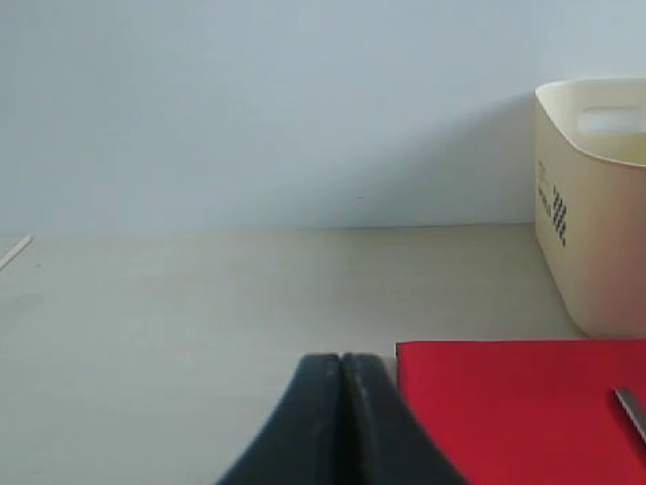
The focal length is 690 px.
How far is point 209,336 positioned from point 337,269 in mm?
144

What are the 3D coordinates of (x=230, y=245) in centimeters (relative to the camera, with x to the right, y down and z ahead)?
(-9.3, 0.3, 68.8)

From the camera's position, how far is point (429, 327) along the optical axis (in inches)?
20.87

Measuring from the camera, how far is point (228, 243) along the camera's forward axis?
69.2 cm

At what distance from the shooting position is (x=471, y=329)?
0.524 metres

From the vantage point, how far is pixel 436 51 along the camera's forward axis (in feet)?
2.042

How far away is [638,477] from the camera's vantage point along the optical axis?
0.373 m

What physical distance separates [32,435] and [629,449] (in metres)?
0.365

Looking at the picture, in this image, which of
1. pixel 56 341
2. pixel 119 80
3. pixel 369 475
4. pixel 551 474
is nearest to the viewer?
pixel 369 475

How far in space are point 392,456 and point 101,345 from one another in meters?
0.494

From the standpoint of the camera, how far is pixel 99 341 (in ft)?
1.796

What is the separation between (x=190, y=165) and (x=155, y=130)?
0.047 m

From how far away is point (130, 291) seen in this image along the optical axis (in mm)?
615

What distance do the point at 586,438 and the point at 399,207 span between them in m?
0.334

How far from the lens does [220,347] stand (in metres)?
0.527

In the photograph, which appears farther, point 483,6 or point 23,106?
point 23,106

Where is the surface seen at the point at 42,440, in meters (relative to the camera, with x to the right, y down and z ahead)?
(-0.178, 0.126, 0.450)

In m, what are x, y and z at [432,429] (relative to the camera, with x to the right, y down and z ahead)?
(0.064, 0.108, 0.402)

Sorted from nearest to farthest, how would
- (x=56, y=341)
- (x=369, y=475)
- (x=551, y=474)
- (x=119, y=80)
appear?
(x=369, y=475), (x=551, y=474), (x=56, y=341), (x=119, y=80)

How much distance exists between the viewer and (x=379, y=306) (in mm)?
563

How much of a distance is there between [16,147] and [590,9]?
1.835 ft

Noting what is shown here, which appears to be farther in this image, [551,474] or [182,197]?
[182,197]
